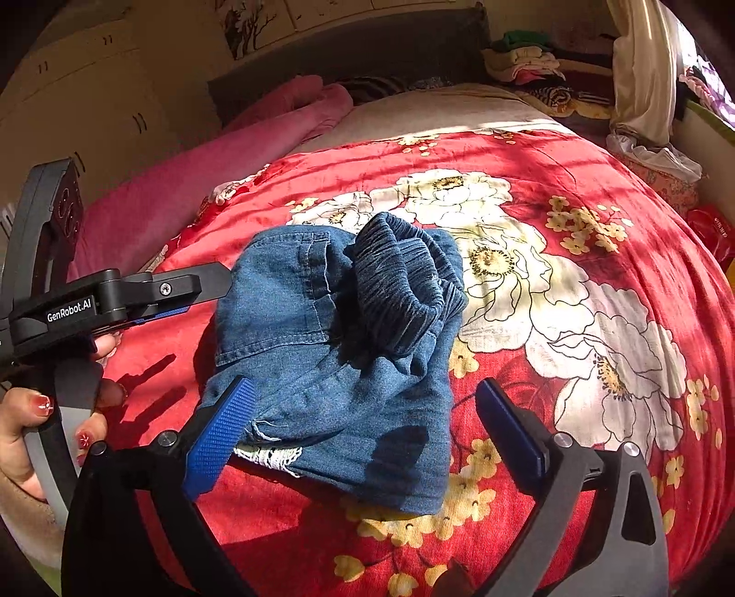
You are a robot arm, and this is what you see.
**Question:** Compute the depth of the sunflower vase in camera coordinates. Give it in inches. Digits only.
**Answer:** Not in this picture.

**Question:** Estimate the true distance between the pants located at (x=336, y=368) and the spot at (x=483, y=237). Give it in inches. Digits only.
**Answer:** 7.8

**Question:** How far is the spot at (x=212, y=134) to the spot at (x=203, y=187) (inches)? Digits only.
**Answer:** 81.6

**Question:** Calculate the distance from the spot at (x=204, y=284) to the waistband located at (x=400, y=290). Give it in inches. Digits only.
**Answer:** 3.8

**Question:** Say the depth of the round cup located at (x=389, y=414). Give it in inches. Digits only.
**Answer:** Round cup not visible.

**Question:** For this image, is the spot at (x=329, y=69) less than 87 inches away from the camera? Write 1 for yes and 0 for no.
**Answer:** 1

